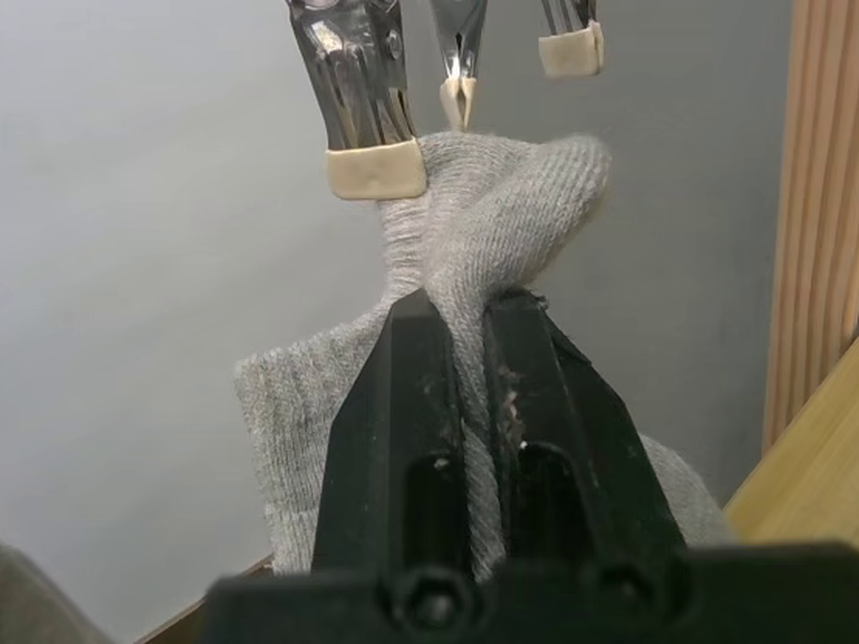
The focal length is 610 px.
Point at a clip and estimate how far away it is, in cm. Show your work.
Position in the image: (361, 164)
Opposite edges: (302, 55), (403, 41)
Apparent size = sqrt((403 - 302)^2 + (55 - 41)^2) = 102 px
Physical size ≈ 1.9 cm
Distance from the camera = focal length * physical size / apparent size = 610 * 1.9 / 102 = 11.4 cm
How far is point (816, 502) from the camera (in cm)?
24.7
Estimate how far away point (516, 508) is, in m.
0.065
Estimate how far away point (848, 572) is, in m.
0.047
